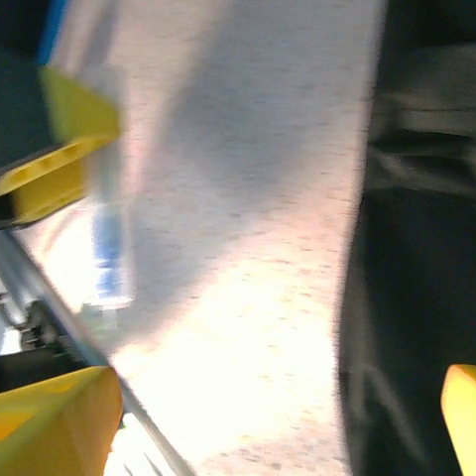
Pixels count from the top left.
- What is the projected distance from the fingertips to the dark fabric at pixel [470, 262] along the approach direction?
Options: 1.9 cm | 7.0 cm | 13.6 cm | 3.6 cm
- 7.0 cm
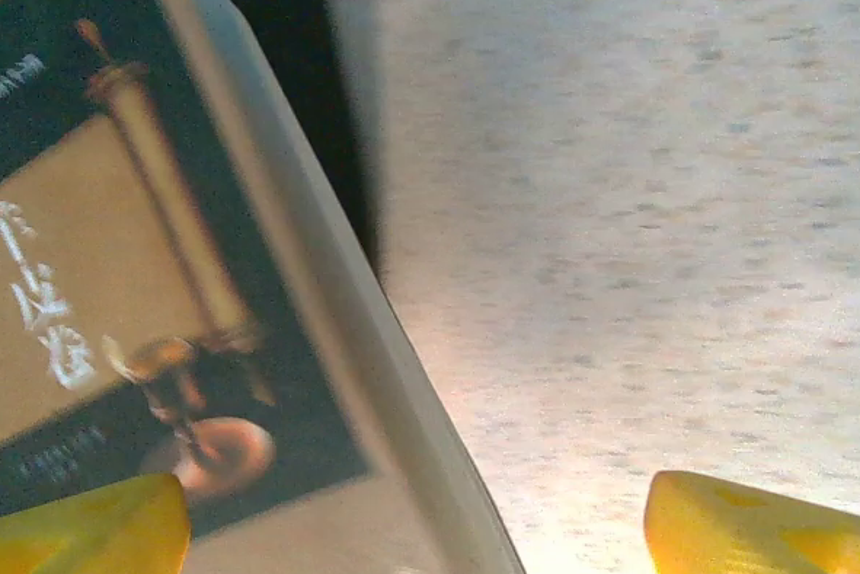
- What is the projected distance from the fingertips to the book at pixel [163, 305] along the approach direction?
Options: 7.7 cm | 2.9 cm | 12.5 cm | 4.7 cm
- 4.7 cm
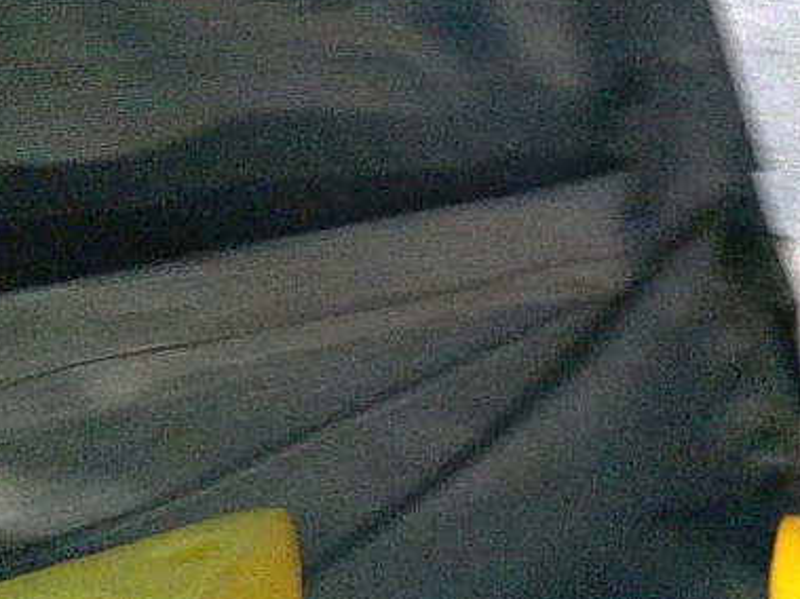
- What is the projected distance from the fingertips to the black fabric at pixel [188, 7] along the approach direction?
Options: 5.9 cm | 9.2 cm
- 9.2 cm
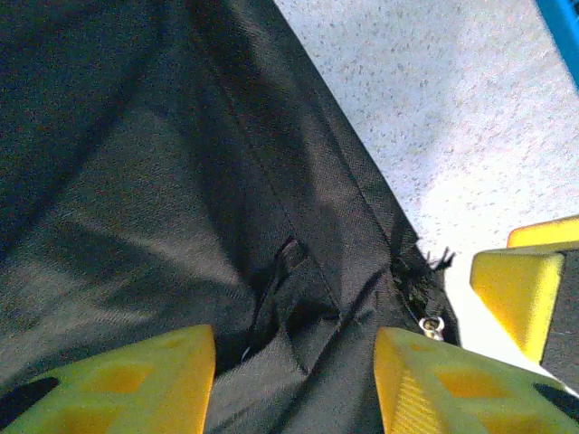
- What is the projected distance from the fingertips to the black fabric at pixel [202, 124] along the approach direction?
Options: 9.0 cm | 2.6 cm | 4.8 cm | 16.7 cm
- 9.0 cm
